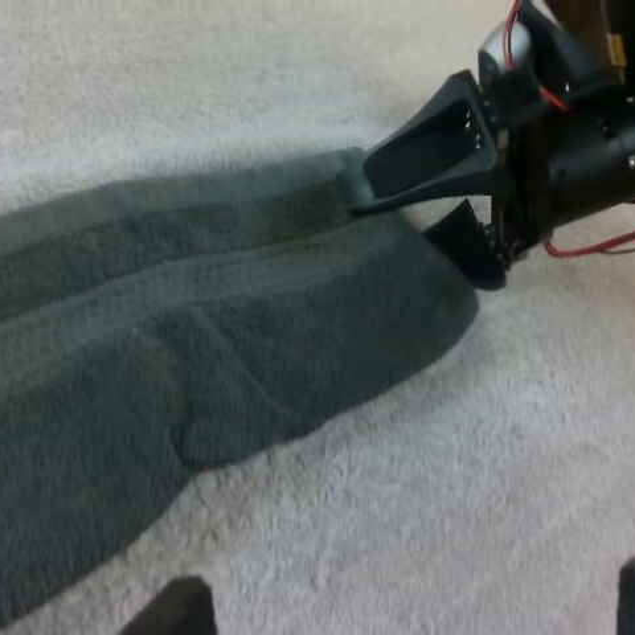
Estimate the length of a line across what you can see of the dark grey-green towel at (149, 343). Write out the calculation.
Physical span ≈ 12.0 cm
Endpoints: (61, 200), (224, 465)
Span in the image = √((224 - 61)² + (465 - 200)²) = 311 px
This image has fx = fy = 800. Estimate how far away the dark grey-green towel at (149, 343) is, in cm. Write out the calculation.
Depth = focal length · physical span / span in the image = 800 · 12.0 / 311 = 30.9 cm
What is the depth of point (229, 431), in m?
0.30
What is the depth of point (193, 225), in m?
0.34
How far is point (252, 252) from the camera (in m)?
0.35
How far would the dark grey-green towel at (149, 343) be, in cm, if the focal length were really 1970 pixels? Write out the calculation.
Depth = focal length · physical span / span in the image = 1970 · 12.0 / 311 = 76.0 cm
